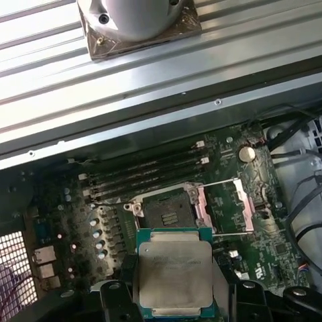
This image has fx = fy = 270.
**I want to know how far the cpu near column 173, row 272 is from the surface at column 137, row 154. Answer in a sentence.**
A straight line from the cpu near column 173, row 272 to the surface at column 137, row 154 would be 200 mm long.

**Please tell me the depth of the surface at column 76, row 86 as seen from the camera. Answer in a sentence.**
In camera coordinates, the surface at column 76, row 86 has a depth of 371 mm.

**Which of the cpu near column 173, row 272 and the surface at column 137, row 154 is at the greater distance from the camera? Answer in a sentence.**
Looking at the cpu near column 173, row 272 and the surface at column 137, row 154, the one further back is the surface at column 137, row 154.

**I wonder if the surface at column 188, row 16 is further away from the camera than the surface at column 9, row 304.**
Yes

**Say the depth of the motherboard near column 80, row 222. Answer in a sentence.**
In this image, the depth of the motherboard near column 80, row 222 is roughly 330 mm.

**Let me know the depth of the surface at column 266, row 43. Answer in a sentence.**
From where the picture was taken, the surface at column 266, row 43 is about 366 mm away.

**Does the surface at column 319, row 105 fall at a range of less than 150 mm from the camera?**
No

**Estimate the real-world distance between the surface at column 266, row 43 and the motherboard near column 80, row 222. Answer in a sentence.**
The straight-line distance between the surface at column 266, row 43 and the motherboard near column 80, row 222 is 344 mm.

